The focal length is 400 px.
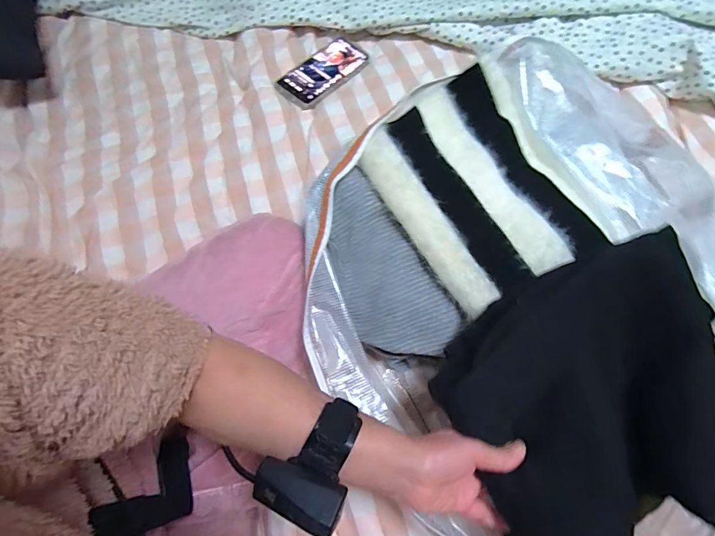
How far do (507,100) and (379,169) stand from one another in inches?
6.96

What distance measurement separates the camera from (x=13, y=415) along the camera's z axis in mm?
208

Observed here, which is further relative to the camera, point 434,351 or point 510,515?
point 434,351

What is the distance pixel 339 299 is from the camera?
482 mm

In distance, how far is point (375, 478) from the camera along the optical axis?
327mm

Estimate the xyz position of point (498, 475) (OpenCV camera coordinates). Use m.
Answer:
(0.130, 0.189, 0.352)

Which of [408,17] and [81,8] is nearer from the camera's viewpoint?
[408,17]

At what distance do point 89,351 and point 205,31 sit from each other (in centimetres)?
71.6

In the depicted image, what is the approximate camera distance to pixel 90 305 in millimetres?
248

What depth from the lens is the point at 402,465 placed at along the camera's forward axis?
324 millimetres

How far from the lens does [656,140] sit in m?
0.479

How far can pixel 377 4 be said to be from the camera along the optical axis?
68.2 cm

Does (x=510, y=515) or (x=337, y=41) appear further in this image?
(x=337, y=41)

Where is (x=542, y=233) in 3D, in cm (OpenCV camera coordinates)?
(20.5, -3.8, 41.9)

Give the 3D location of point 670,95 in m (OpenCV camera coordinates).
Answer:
(0.516, -0.285, 0.603)

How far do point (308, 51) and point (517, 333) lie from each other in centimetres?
60.1

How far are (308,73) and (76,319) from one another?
1.913 feet

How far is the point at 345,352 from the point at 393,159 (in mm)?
231

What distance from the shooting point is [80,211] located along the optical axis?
0.635m

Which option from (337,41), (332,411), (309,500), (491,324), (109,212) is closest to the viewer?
(309,500)

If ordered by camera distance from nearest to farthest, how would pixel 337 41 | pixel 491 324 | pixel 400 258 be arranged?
1. pixel 491 324
2. pixel 400 258
3. pixel 337 41

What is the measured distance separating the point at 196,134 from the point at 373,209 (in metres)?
0.357

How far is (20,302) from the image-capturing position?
0.704 feet
